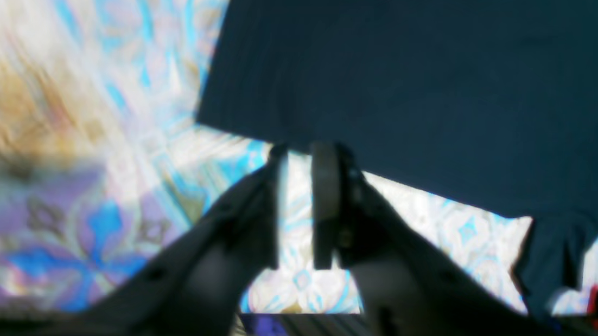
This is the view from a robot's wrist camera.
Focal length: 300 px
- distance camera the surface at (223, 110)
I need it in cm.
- Roughly 17.0 cm from the viewpoint.
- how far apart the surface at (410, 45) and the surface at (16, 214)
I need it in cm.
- Around 26.1 cm, point to point.
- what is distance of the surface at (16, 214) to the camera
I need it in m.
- 0.130 m, roughly.
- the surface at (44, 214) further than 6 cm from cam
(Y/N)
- Y
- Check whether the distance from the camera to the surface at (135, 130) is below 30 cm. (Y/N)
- Y
